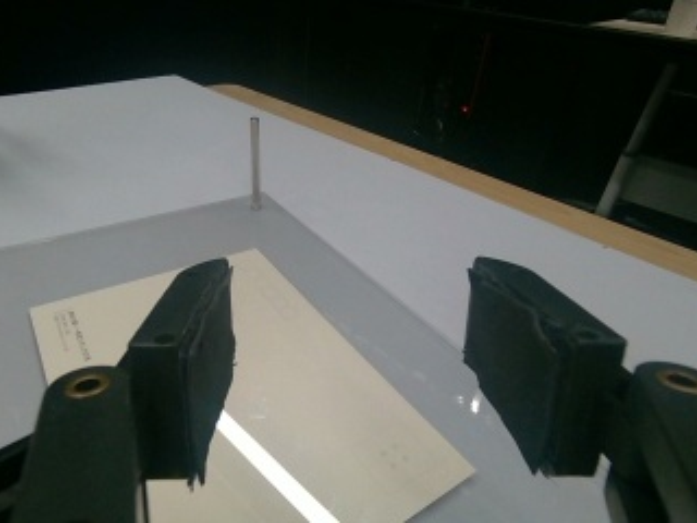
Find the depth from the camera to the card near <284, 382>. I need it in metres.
0.215 metres
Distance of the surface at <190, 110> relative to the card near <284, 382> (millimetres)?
418 millimetres
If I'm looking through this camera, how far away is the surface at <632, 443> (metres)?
0.067 metres
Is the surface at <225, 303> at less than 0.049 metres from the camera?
no
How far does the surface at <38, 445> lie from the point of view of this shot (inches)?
2.0 inches
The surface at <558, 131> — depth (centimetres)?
173.3 centimetres
